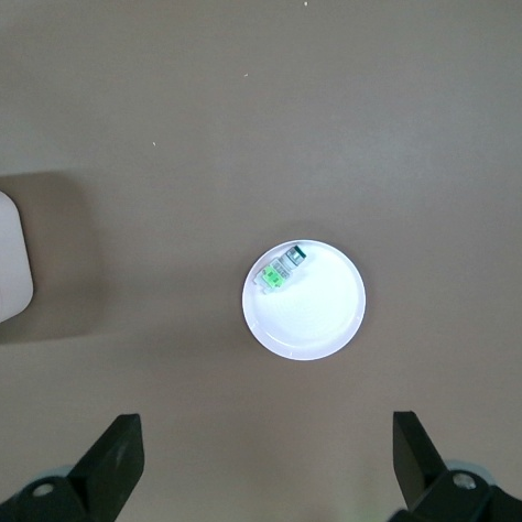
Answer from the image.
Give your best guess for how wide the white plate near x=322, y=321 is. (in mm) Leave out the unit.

184

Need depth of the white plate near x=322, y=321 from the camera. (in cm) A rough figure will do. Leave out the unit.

66

